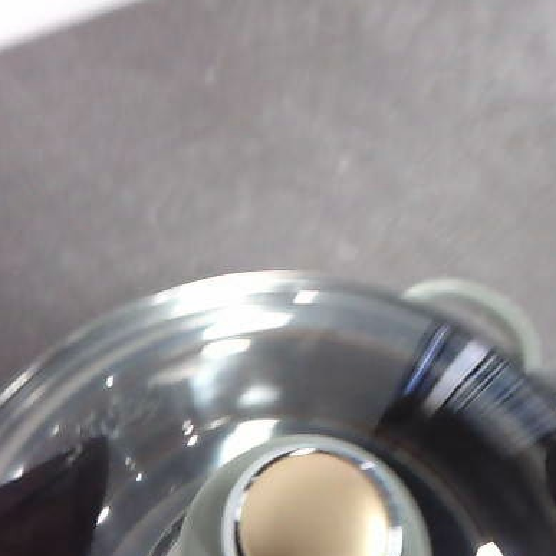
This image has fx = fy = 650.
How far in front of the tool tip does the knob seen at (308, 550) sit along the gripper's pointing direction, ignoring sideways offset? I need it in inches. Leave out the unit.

0.8

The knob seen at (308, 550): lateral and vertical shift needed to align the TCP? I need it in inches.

left by 0.2; down by 1.6

